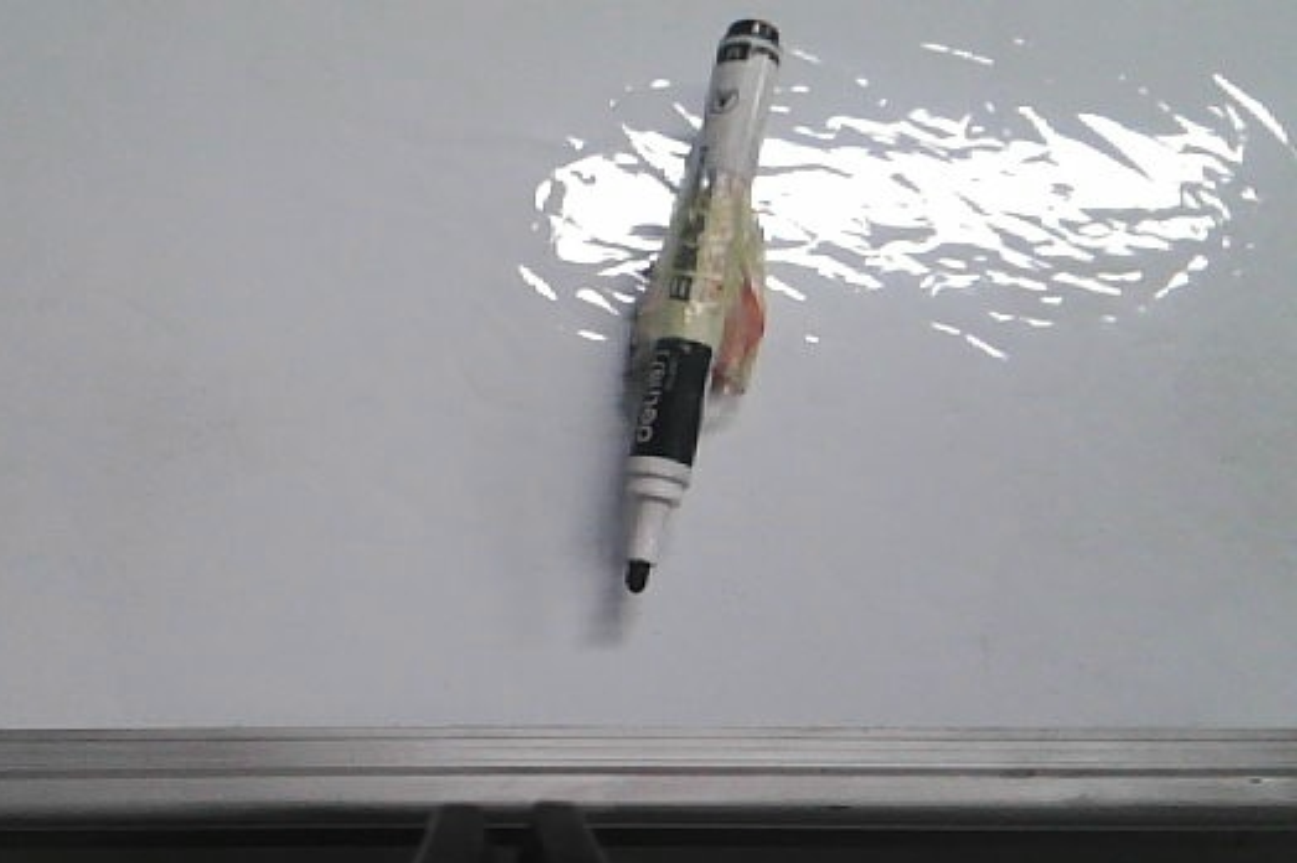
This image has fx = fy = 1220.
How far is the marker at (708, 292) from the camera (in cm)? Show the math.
Physical size ≈ 12.8 cm
Opposite edges: (625, 576), (778, 55)
Size in pixels = √((778 − 625)² + (576 − 55)²) = 543 px
Depth = focal length × physical size ÷ size in pixels = 1220 × 12.8 ÷ 543 = 28.8 cm
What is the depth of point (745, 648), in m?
0.28
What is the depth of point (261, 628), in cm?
27.8
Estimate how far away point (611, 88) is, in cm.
31.3
